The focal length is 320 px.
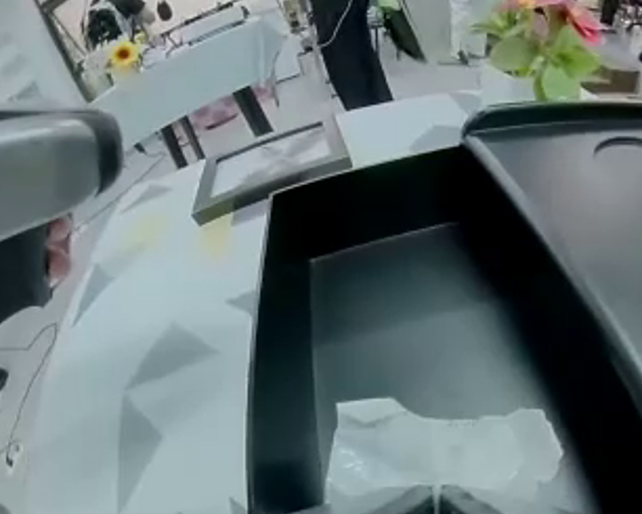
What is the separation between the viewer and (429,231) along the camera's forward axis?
0.210m

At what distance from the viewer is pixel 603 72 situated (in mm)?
1645

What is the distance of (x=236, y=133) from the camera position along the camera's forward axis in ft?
8.361

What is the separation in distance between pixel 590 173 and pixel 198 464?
0.258 metres

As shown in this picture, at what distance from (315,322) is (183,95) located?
52.67 inches

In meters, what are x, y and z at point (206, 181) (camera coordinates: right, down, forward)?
(-0.121, -0.080, 0.356)

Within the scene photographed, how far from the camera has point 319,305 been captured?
0.661 feet

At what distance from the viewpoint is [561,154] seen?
132 millimetres

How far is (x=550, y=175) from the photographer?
12.3 cm

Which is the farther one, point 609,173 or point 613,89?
point 613,89

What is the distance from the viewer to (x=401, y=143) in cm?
31.6

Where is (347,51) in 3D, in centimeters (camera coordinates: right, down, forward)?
(6.0, -88.7, 134.3)

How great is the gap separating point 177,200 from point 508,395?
378 millimetres

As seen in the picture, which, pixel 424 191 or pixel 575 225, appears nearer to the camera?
pixel 575 225

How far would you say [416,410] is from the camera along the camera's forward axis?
13.4cm

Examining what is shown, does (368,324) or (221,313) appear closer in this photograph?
(368,324)

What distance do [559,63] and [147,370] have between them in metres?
0.369
